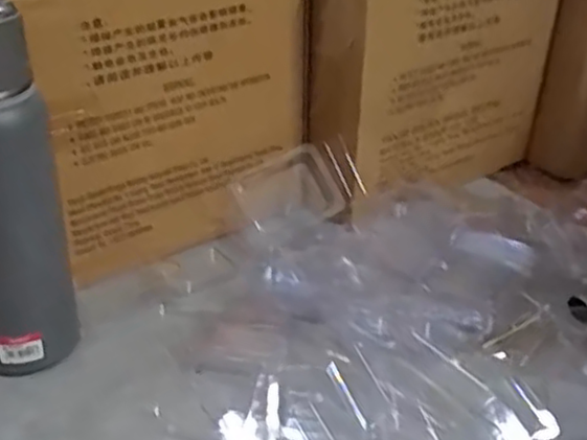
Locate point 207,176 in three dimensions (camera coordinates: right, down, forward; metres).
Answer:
(-0.083, -0.042, 0.687)

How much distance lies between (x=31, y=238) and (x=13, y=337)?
0.077 m

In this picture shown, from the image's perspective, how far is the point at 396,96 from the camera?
706 millimetres

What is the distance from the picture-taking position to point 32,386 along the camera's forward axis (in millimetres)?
542

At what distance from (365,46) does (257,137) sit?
0.137 metres

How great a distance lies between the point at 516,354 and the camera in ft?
1.915

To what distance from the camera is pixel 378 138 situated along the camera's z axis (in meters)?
0.716

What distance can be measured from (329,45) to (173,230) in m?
0.231

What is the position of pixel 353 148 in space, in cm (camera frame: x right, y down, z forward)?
(5.7, -6.9, 70.6)

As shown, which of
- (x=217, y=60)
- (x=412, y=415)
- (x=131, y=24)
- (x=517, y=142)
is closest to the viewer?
(x=412, y=415)

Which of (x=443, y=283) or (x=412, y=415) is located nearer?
(x=412, y=415)

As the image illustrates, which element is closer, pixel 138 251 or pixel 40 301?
pixel 40 301

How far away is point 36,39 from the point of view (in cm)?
51.9

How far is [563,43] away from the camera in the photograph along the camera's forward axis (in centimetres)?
81.3

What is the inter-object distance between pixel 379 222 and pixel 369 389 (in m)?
0.211

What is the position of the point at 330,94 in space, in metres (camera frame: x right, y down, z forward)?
(0.035, -0.123, 0.706)

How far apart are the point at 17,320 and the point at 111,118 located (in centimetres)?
18.3

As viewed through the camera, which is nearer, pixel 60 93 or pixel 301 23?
pixel 60 93

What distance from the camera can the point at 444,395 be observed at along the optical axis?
20.77 inches

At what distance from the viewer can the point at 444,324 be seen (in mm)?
584

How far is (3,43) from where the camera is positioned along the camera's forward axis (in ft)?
1.425

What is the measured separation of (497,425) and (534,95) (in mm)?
452

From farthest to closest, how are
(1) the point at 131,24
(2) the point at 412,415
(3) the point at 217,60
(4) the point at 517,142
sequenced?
1. (4) the point at 517,142
2. (3) the point at 217,60
3. (1) the point at 131,24
4. (2) the point at 412,415
